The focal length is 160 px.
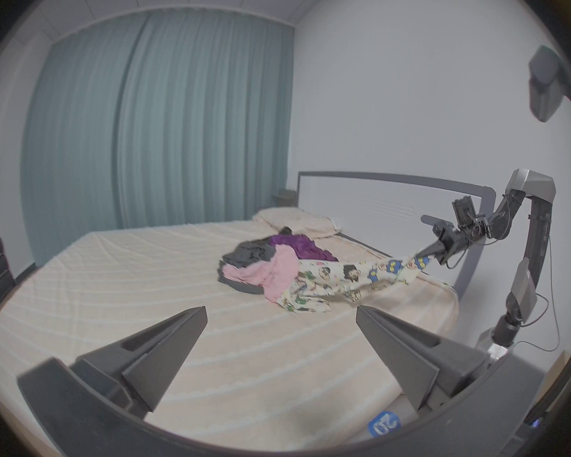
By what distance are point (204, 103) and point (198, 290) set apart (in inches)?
65.66

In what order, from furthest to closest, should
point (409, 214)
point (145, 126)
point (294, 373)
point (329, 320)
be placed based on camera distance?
point (145, 126), point (409, 214), point (329, 320), point (294, 373)

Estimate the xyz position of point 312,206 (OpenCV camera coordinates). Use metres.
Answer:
(0.240, -0.191, 1.428)

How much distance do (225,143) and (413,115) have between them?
152.8cm

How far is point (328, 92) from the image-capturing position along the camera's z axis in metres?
1.112

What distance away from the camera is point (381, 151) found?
81.3 centimetres

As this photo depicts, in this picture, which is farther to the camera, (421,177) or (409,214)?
(409,214)

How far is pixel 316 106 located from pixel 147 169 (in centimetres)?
165.8

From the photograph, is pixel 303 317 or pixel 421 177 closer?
pixel 303 317

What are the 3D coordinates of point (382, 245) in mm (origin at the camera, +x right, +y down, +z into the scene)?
(547, 95, 846)

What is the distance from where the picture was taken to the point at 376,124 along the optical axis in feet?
2.654

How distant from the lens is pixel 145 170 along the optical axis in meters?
1.172

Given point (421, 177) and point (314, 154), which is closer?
point (421, 177)

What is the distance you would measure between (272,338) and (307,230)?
762 mm

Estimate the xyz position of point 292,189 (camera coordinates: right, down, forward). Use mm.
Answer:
(75, -434, 1781)

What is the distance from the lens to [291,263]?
0.622 m

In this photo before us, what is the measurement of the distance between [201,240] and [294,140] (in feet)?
4.608

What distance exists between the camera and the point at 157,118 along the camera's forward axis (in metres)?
1.080

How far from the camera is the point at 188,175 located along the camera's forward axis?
4.525 feet

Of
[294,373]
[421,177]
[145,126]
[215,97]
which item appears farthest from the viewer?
[215,97]

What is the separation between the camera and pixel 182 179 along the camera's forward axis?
53.58 inches

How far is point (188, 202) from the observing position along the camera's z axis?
144.3cm

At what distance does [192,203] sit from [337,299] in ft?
4.988
